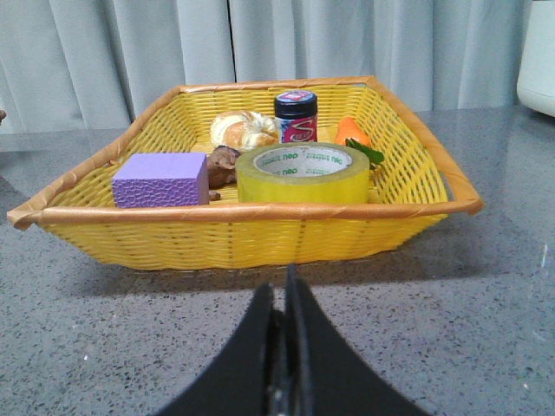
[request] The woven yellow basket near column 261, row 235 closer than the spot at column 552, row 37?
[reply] Yes.
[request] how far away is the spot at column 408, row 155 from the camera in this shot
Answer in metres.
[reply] About 0.369 metres.
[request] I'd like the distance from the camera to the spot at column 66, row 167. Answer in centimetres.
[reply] It's 57.6 centimetres away.
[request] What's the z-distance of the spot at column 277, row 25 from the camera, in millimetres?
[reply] The spot at column 277, row 25 sits about 697 millimetres away.
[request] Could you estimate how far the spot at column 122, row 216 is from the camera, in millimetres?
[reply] I'd estimate 259 millimetres.
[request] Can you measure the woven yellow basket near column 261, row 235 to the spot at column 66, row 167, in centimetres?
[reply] Close to 41.0 centimetres.
